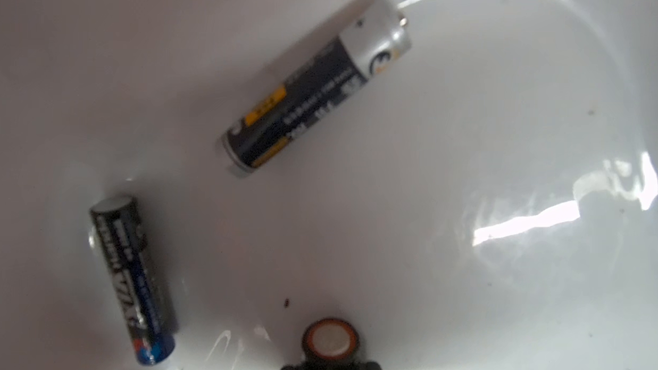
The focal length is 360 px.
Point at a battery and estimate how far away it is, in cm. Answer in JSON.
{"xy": [116, 212], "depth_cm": 8.0}
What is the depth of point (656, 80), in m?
0.065
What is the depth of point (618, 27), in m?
0.061
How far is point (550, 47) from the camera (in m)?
0.063
